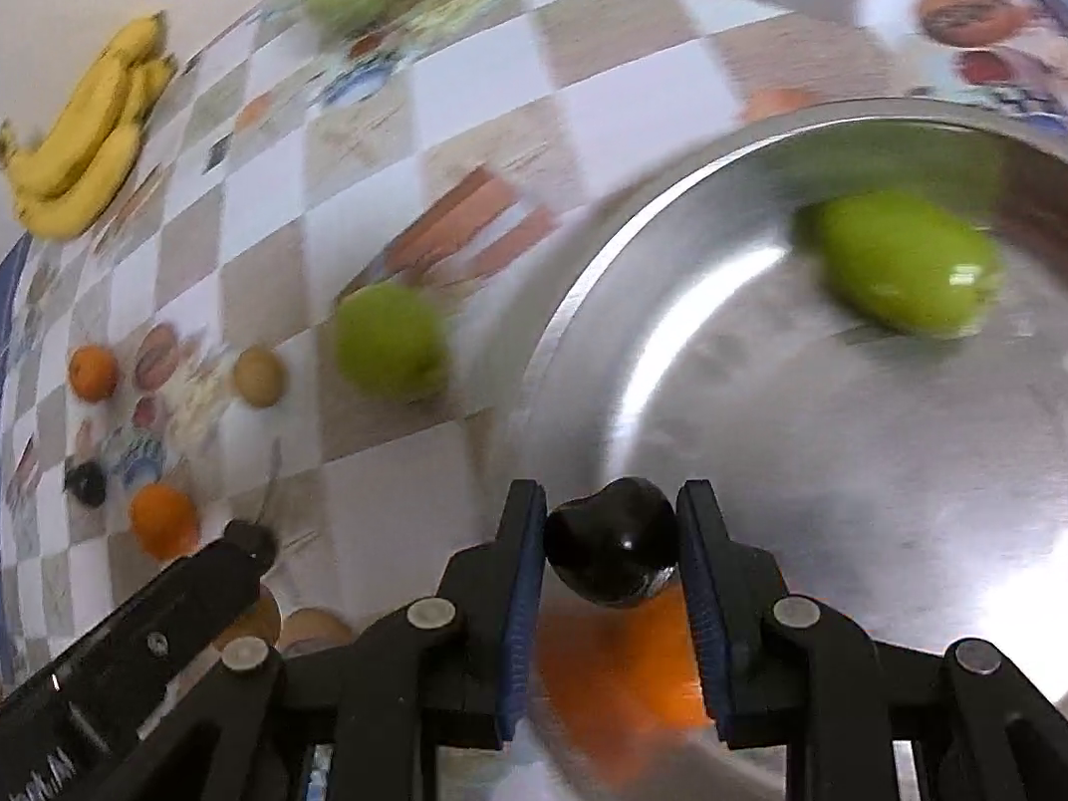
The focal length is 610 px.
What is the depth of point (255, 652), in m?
0.065
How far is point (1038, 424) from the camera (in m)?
0.152
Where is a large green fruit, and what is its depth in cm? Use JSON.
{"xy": [903, 262], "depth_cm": 15.1}
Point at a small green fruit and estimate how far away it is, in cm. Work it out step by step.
Pixel: (394, 352)
Endpoints: (392, 281), (392, 399)
Size in the image = 399 - 281 = 118 px
Physical size ≈ 4.0 cm
Depth = focal length × physical size / size in the image = 610 × 4.0 / 118 = 20.7 cm
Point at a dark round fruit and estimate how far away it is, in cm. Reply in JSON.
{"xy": [615, 540], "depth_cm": 11.1}
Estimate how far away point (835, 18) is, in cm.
21.4
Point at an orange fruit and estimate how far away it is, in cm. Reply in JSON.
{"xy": [160, 513], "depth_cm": 21.5}
